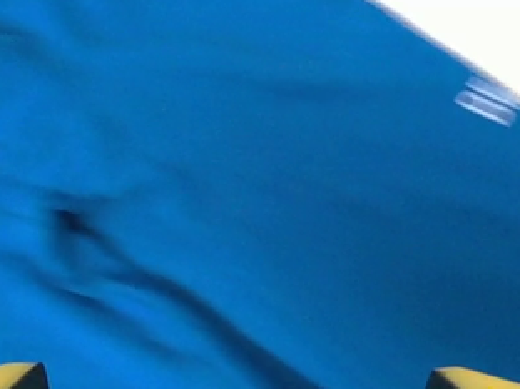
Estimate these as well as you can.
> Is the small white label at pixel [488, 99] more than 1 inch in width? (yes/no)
No.
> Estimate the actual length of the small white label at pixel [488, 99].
Maybe 0.8 inches.
